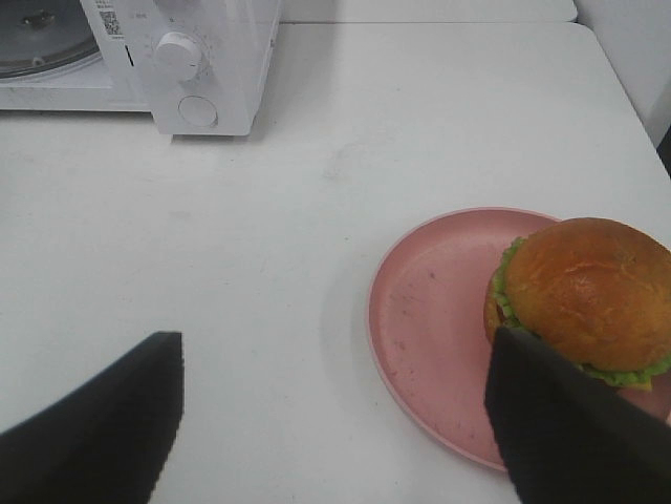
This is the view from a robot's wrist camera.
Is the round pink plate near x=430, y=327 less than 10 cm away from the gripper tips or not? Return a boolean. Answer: false
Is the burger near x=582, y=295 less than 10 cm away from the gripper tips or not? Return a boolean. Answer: false
